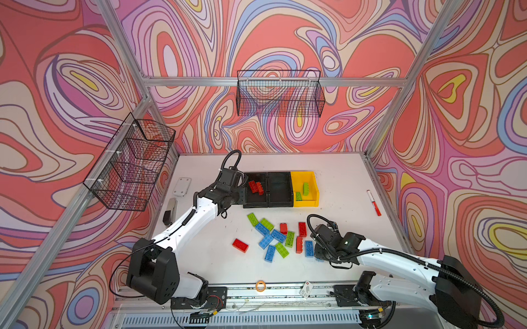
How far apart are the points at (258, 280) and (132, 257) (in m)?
0.499
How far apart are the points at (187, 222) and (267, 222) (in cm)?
49.9
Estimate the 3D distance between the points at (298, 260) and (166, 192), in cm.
76.7
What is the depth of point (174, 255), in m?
0.424
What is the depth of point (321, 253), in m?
0.751
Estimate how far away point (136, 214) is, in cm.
88.8
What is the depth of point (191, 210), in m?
0.518
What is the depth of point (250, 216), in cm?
96.1
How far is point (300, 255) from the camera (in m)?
0.847
